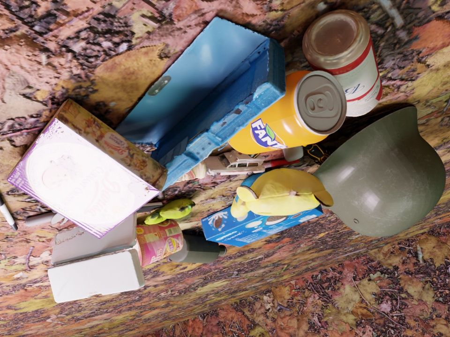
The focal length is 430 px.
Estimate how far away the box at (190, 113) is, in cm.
50.2
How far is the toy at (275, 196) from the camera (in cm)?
75.6
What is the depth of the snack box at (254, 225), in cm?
101.6
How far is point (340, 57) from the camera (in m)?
0.47
